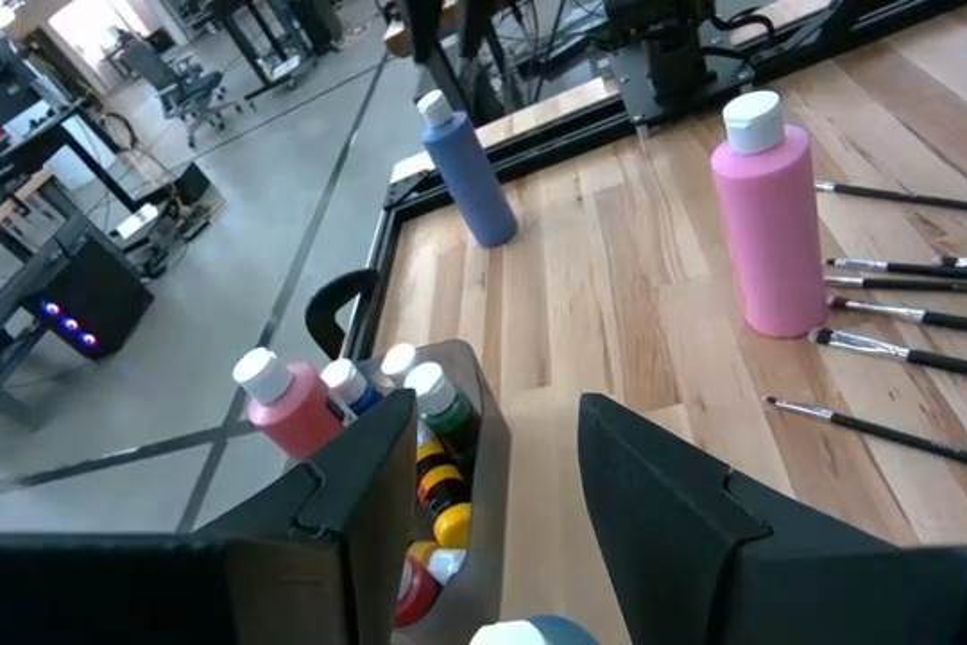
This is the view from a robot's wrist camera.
Suppose the image is mirrored across its vertical midline. Is the pink paint bottle at (760,162) then right or left of centre?
Answer:
left
If the robot was trying to centre the pink paint bottle at (760,162), did its aim overshoot to the left?
Answer:
yes
